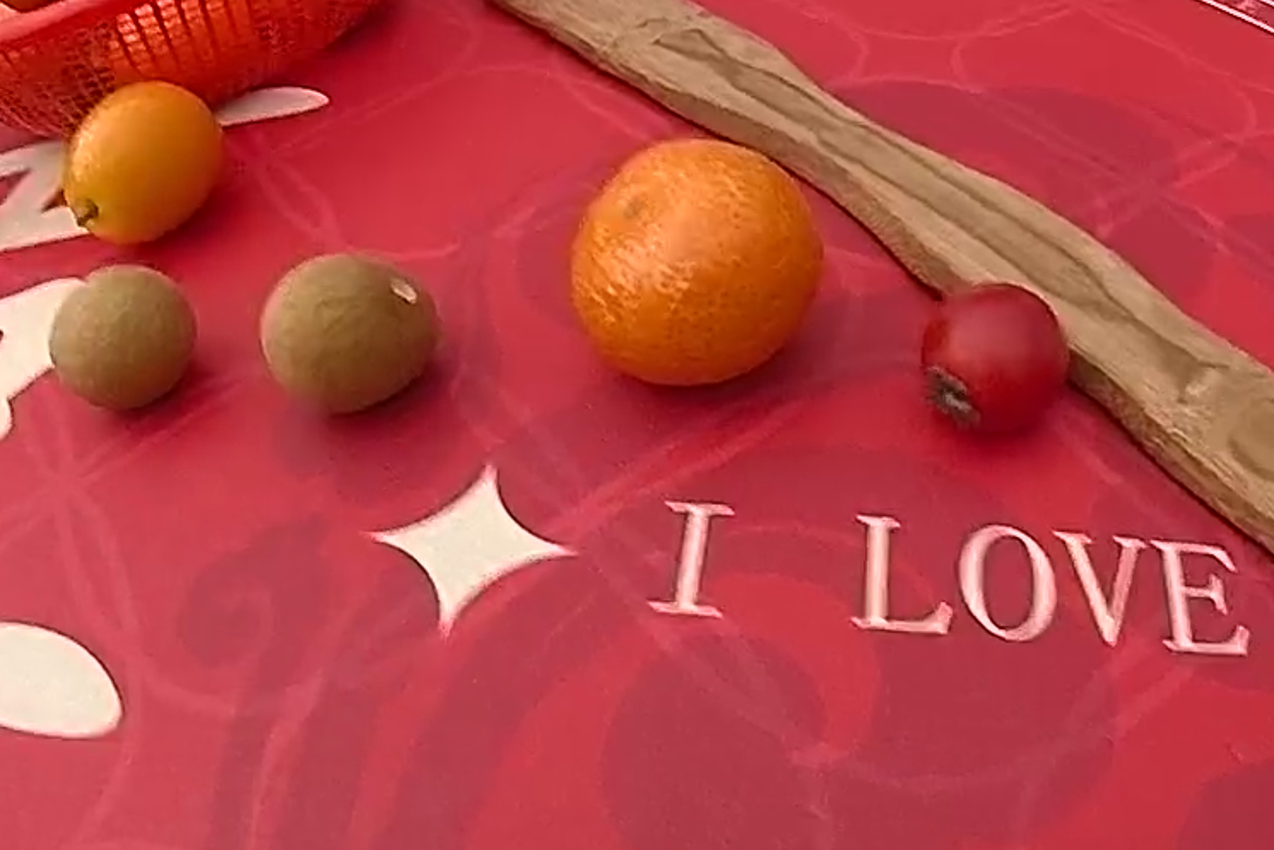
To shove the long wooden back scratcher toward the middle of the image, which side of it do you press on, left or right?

Right.

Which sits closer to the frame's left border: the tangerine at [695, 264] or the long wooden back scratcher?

The tangerine.

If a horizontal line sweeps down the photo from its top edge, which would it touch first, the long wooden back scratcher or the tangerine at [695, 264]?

The tangerine.

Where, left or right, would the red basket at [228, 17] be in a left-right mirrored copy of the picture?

Right.

